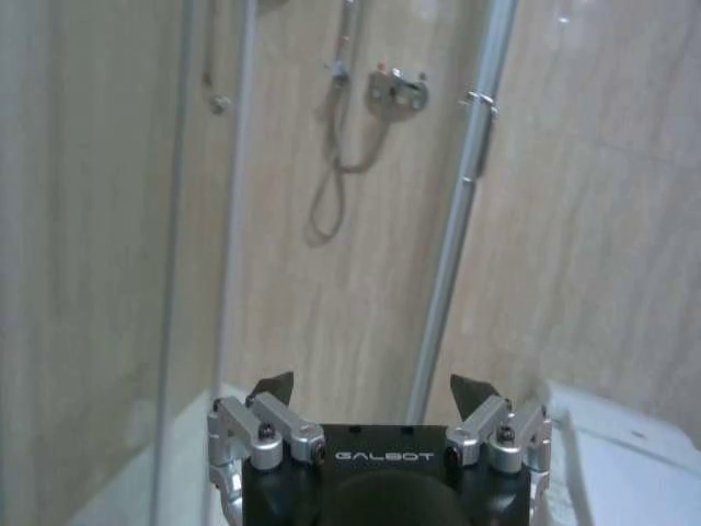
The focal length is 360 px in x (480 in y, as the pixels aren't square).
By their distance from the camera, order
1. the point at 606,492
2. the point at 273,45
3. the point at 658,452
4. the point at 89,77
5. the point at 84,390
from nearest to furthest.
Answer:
the point at 89,77, the point at 84,390, the point at 606,492, the point at 658,452, the point at 273,45

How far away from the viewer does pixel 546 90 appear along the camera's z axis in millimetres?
1156

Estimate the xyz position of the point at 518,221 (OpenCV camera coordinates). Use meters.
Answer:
(0.565, -0.112, 1.229)

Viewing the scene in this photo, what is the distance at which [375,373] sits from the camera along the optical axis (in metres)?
1.383

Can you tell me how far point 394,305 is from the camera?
1334 mm

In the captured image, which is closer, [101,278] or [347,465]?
[347,465]

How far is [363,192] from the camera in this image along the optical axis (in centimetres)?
130.0

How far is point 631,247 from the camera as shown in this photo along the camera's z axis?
1176 mm

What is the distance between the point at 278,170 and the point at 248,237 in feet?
0.728

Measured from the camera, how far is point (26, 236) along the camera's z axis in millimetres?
662

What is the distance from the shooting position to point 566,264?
1220mm

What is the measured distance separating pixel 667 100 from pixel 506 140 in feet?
1.540

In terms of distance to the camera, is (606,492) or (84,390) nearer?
(84,390)

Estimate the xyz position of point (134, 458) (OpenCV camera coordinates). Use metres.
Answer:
(-0.422, 0.278, 0.681)

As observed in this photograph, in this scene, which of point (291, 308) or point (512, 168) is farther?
point (291, 308)

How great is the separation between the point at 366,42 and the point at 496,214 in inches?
24.90

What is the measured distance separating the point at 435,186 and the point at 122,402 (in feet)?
3.312

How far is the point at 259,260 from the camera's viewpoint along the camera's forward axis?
140.9 cm

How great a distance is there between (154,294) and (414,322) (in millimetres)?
914

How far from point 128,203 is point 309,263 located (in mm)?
791

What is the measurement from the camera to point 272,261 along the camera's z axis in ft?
4.587

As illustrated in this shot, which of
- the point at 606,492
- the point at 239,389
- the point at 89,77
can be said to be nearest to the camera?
the point at 89,77

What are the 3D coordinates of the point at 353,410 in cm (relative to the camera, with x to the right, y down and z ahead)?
(-0.6, 43.3, 142.1)
